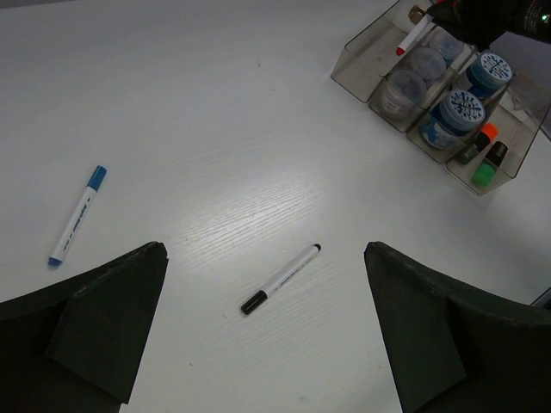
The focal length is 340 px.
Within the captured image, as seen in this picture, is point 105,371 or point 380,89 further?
point 380,89

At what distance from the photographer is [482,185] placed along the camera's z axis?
509mm

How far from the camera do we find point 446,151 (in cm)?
51.4

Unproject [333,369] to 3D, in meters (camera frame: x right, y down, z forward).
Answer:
(0.062, 0.175, 0.371)

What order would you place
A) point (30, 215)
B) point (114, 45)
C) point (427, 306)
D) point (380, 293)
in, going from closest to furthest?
point (427, 306) < point (380, 293) < point (30, 215) < point (114, 45)

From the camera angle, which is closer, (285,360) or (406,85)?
(285,360)

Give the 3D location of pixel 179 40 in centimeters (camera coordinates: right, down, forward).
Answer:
(-15.0, -26.0, 50.8)

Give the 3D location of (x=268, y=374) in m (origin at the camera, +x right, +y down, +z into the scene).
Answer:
(-0.010, 0.172, 0.354)

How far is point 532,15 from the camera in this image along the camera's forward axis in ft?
1.15

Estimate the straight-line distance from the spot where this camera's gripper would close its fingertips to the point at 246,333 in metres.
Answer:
0.25

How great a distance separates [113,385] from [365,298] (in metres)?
0.35

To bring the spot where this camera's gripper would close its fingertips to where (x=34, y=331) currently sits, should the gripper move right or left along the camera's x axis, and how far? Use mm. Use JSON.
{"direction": "left", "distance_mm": 46}

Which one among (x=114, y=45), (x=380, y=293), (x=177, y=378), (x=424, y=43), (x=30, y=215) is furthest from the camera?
(x=424, y=43)

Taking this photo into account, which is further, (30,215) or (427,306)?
(30,215)

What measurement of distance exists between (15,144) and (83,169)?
81 mm

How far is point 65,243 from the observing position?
0.35 m

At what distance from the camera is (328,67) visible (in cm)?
56.2

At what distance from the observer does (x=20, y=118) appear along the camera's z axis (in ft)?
1.31

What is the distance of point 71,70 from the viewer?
0.44m

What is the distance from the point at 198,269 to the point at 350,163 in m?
0.26

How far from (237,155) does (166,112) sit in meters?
0.11

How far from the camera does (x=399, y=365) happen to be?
11.3cm

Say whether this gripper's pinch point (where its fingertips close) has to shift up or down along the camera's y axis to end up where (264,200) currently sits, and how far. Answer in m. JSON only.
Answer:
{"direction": "up", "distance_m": 0.031}

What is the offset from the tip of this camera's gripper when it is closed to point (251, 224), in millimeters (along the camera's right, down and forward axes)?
(-26, 0, 267)

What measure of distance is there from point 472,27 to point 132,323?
51.0 centimetres

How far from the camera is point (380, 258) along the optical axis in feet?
0.43

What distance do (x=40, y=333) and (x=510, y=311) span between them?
10.1 cm
